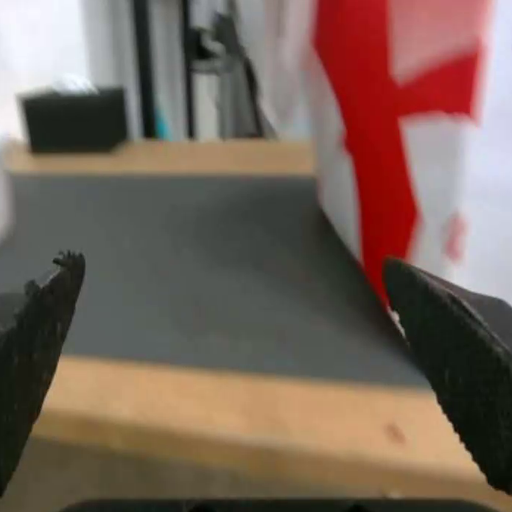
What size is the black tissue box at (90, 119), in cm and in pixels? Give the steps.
Real size: about 21.7 cm
Edge pixels: (25, 123), (126, 118)
Size in the image = sqrt((126 - 25)^2 + (123 - 118)^2) = 101 px
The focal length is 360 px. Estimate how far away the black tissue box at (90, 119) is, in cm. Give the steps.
Distance from the camera = focal length * real size / size in the image = 360 * 21.7 / 101 = 77.3 cm
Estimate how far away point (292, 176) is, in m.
0.610
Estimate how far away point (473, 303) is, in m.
0.091
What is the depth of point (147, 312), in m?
0.339
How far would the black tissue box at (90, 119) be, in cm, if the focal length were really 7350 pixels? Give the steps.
Distance from the camera = focal length * real size / size in the image = 7350 * 21.7 / 101 = 1579.2 cm
